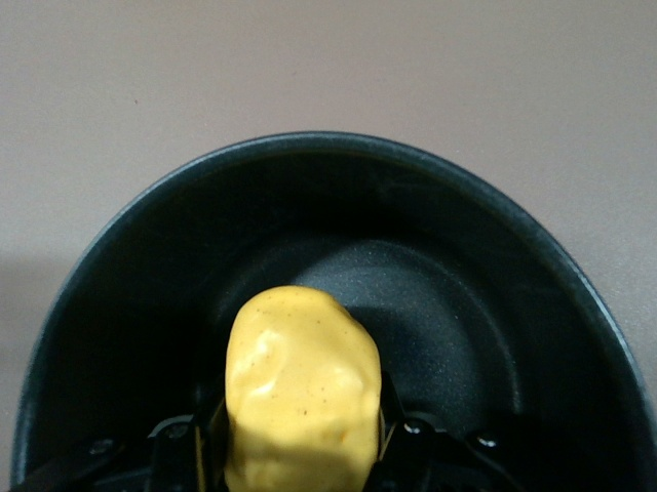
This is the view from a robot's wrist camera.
1. Is a potato in the frame? Return a boolean.
true
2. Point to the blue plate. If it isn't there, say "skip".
skip
3. What is the direct line distance between the surface at (60, 446) and the surface at (23, 335), in centimetres? No need to be exact. Leave out the unit.
14
4. Pick the farther one: the surface at (473, 377) or the surface at (40, 344).
surface at (473, 377)
